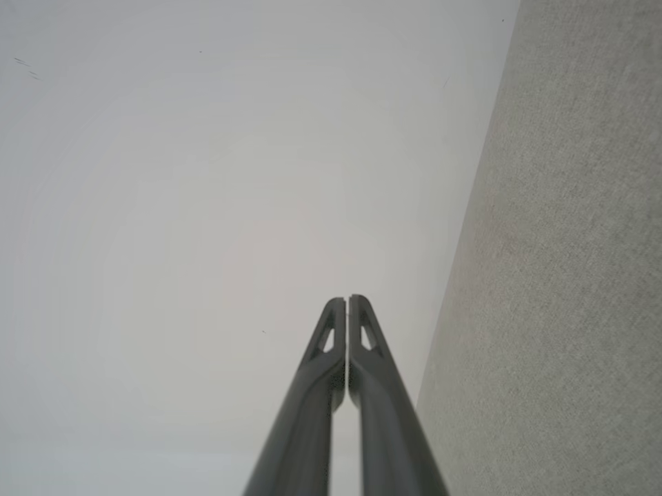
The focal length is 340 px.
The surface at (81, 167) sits 51.2 cm from the camera.
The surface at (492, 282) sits 29.8 cm from the camera.
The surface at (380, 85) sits 49.6 cm from the camera.
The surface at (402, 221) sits 56.7 cm from the camera.
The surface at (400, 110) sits 51.2 cm from the camera.
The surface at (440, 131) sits 52.7 cm from the camera.
